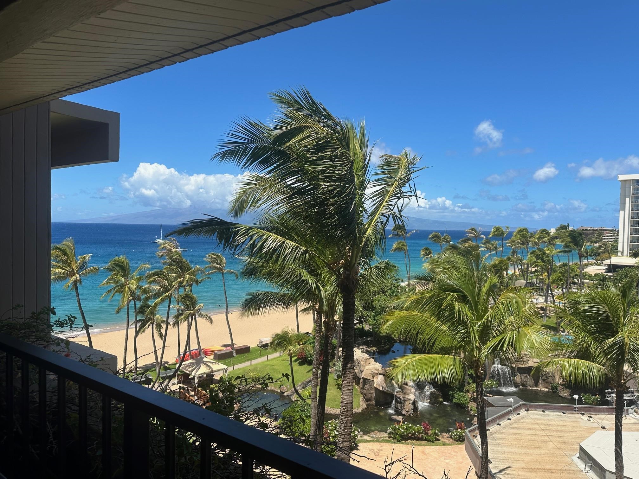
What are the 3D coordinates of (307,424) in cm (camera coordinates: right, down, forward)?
(-26, 402, 938)

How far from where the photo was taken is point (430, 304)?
8.84 m

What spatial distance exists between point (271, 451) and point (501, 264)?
35.3 meters

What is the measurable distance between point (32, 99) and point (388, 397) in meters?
16.9

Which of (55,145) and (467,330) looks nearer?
(55,145)

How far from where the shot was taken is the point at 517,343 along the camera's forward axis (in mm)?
7953

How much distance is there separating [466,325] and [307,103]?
209 inches

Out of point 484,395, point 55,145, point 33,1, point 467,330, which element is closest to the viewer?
point 33,1

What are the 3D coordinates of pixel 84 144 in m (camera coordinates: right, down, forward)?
(-2.85, -1.15, 5.24)

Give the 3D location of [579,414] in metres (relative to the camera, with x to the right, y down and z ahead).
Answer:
(9.01, 6.05, 14.98)

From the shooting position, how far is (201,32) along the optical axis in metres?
1.73

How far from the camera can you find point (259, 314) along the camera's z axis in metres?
12.4

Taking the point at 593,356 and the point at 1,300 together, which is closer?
the point at 1,300

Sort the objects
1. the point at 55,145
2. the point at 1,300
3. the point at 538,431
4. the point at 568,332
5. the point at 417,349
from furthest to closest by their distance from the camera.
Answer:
1. the point at 417,349
2. the point at 538,431
3. the point at 568,332
4. the point at 55,145
5. the point at 1,300

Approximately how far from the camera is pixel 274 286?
10.5m

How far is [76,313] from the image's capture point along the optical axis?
1575 inches

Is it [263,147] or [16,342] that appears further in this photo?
[263,147]

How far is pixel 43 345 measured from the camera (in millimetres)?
3369

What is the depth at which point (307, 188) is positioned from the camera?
6402 millimetres

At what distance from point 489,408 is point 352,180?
13.1 metres

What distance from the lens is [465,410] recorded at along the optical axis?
17.4 meters

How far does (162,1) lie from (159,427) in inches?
65.3

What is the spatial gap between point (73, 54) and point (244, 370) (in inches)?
810
